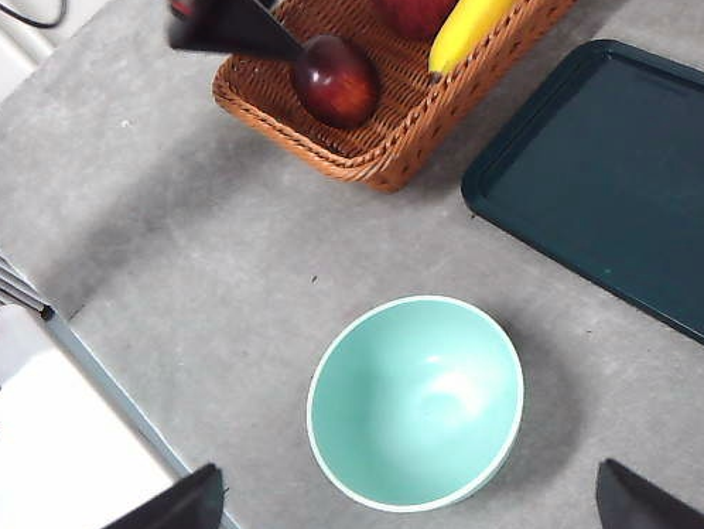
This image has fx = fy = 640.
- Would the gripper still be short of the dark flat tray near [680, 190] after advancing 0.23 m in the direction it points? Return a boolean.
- True
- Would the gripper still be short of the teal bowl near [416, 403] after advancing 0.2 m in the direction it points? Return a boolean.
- True
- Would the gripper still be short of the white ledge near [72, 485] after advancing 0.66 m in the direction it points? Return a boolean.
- False
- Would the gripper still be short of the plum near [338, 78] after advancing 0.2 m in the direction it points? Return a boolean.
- True
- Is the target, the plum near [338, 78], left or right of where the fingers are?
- Left, judging by the image.
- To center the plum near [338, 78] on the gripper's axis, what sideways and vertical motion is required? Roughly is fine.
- The alignment correction needed for the plum near [338, 78] in the tool frame is 5 cm to the left and 7 cm up.
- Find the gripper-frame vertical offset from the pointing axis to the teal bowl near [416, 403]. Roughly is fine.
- In the gripper's frame, the vertical correction needed to align with the teal bowl near [416, 403] is 11 cm down.
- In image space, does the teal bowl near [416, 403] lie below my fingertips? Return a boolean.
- False.
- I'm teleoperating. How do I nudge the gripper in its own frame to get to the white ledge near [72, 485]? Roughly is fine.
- Shift 24 cm to the left, 20 cm down and 28 cm forward.
